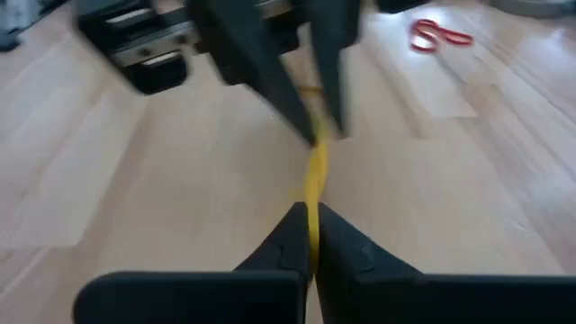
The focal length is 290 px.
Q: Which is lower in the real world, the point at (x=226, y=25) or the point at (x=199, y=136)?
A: point at (x=199, y=136)
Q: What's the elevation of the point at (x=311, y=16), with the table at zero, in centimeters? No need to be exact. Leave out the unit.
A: 10
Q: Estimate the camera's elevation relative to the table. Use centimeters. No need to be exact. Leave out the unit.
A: 14
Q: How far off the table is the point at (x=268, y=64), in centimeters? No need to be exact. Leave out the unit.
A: 9
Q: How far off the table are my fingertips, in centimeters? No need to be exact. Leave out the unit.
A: 5
